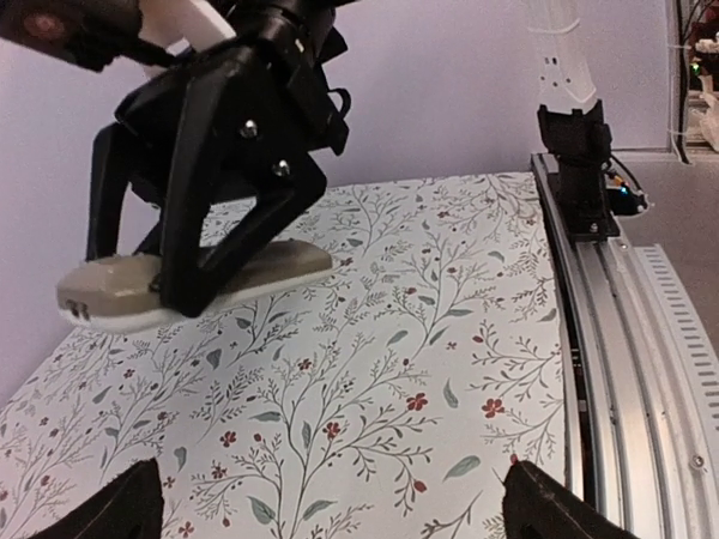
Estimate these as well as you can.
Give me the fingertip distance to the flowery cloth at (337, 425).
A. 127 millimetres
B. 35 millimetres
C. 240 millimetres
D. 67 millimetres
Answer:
C
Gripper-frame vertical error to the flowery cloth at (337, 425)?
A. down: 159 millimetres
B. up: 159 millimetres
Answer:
A
